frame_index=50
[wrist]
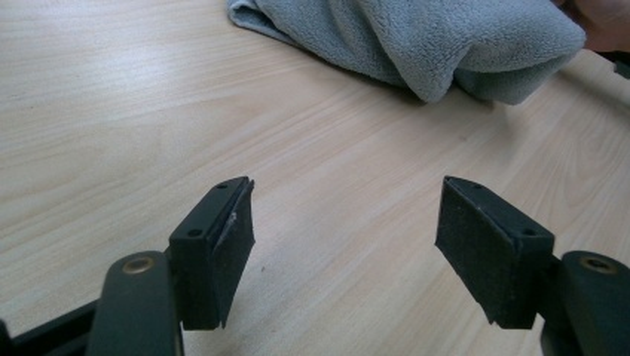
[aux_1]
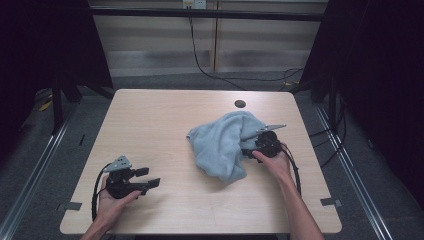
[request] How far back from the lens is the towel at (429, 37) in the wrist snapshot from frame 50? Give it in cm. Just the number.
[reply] 19
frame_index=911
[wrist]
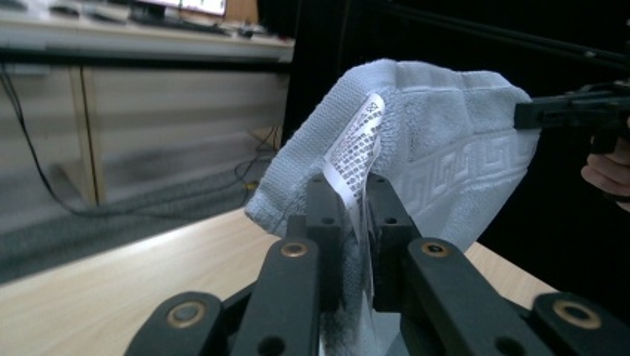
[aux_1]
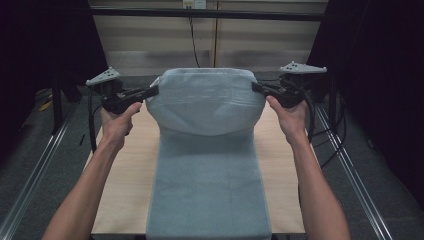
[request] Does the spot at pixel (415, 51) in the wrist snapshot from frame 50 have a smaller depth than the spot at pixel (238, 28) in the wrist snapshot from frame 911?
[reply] Yes
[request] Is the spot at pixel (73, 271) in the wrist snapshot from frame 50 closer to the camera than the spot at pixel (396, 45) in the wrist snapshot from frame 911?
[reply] Yes
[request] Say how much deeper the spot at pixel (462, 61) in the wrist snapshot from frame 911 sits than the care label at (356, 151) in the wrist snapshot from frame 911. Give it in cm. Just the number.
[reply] 99
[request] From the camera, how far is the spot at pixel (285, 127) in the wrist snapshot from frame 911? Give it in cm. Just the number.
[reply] 147
